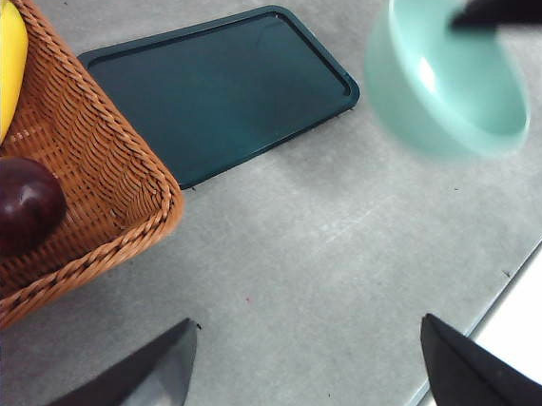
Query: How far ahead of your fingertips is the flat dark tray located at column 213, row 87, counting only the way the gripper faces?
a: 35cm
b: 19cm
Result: a
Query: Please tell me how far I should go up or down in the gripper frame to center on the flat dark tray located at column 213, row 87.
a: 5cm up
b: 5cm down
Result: a
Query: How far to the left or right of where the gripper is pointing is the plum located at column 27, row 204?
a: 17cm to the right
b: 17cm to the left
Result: b
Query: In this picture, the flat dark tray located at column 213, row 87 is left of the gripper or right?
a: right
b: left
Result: b
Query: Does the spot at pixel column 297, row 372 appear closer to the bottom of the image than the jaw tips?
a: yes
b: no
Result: a
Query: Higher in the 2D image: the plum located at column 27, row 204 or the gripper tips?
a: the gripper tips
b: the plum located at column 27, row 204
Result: b
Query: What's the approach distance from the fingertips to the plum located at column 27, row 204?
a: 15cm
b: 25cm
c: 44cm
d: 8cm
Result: a
